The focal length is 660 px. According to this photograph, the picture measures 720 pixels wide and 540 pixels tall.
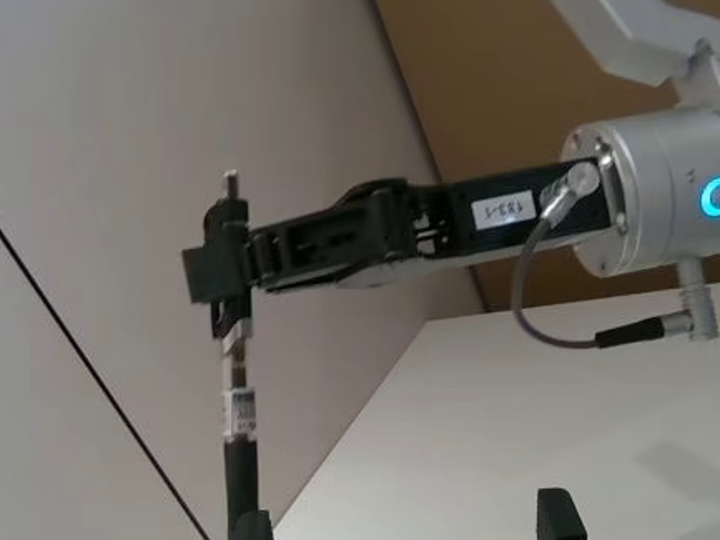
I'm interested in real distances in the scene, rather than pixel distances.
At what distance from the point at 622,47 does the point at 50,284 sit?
400 mm

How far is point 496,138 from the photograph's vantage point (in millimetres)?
815

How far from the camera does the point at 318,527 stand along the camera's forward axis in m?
0.564

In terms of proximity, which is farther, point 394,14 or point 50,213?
point 394,14

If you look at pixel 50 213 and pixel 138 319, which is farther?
pixel 138 319

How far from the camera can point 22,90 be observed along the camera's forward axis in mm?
471

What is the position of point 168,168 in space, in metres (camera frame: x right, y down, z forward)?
(-0.161, -0.085, 0.561)

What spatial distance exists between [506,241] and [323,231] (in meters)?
0.059

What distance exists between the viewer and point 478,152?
838mm

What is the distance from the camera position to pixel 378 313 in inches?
30.28

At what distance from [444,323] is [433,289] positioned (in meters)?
0.055

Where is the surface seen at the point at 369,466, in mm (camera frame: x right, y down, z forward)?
(10, 187, 617)

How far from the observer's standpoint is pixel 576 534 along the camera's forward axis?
0.157 metres

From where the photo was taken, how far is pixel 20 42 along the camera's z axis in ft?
1.557

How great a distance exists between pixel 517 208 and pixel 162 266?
1.293 ft

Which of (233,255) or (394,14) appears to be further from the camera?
(394,14)

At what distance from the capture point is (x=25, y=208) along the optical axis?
1.513 ft

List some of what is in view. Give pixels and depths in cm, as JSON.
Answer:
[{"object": "pen", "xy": [240, 449], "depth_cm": 21.4}]
